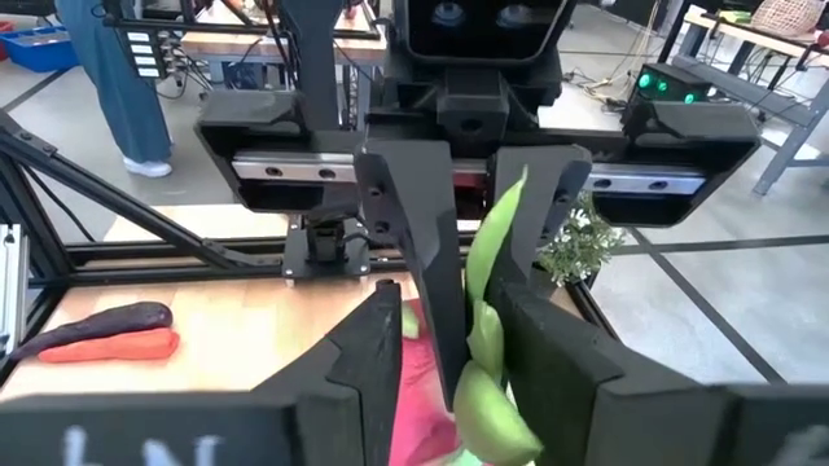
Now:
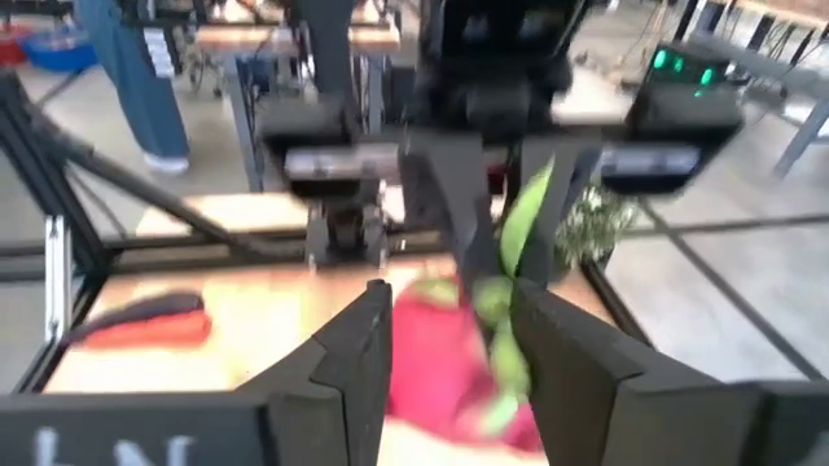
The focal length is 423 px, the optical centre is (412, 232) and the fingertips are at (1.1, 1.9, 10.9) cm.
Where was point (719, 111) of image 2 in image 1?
[729, 125]
